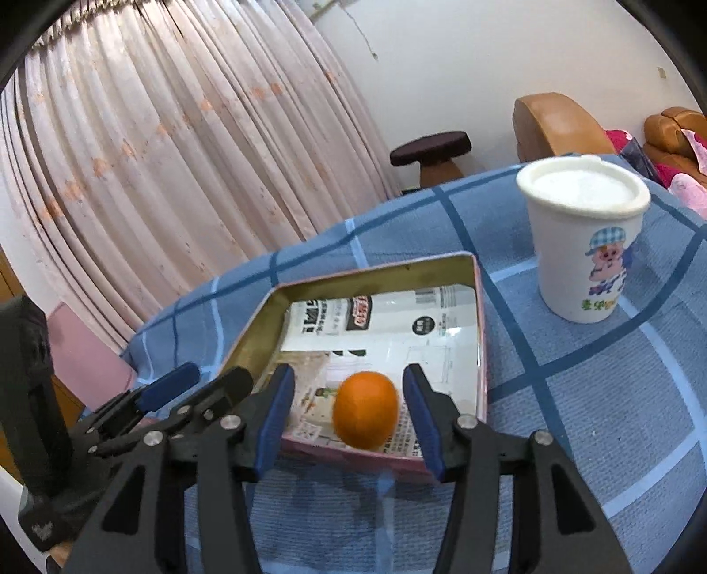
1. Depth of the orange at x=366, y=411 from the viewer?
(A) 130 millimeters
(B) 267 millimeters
(A) 130 millimeters
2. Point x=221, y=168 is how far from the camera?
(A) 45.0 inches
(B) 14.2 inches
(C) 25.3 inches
(A) 45.0 inches
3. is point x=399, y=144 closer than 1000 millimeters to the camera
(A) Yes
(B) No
(B) No
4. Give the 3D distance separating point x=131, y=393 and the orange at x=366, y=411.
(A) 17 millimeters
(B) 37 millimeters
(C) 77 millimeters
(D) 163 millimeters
(D) 163 millimeters
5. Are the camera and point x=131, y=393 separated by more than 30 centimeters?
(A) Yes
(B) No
(B) No
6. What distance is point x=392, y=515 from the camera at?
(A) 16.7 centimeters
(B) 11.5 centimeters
(B) 11.5 centimeters
